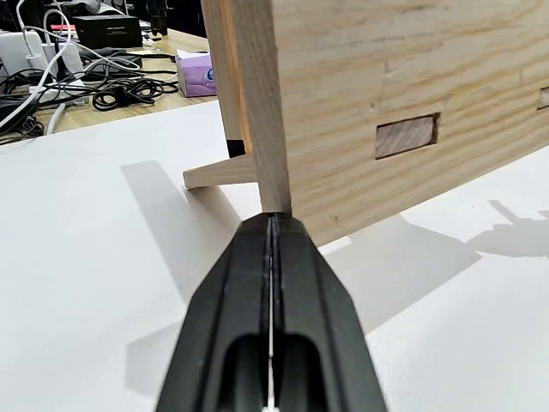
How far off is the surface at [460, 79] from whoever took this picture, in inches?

4.2 in or so.

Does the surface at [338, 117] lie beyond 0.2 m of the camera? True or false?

False.

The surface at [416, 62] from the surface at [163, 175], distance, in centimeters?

About 29.1 cm apart.

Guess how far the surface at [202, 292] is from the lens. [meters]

The depth is 0.063 m.

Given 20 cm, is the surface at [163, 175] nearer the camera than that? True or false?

False.

